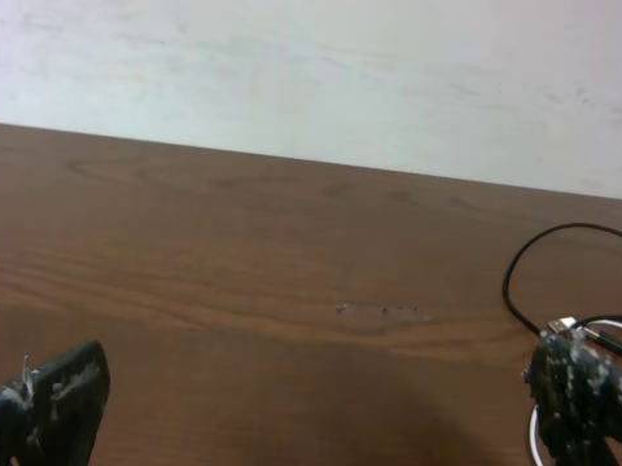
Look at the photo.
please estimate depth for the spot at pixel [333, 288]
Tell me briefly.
I'd say 0.376 meters.

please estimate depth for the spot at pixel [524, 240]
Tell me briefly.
I'd say 0.485 meters.

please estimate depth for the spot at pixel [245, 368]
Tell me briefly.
I'd say 0.293 meters.

